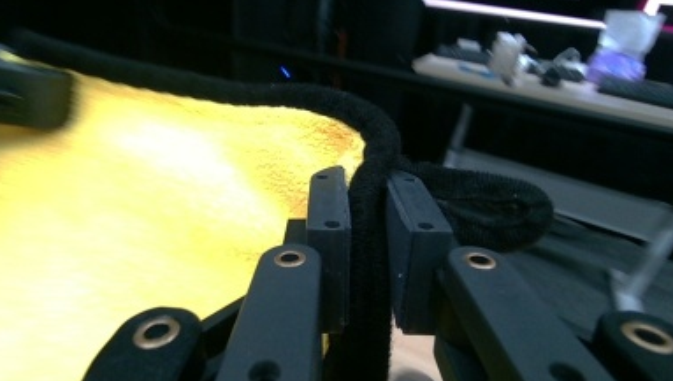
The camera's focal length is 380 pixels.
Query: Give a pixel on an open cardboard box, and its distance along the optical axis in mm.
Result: open cardboard box not found
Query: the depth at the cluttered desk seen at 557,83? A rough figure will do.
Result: approximately 997 mm
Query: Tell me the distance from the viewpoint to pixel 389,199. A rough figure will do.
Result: approximately 90 mm
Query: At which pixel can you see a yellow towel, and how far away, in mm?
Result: 136,206, 140 mm
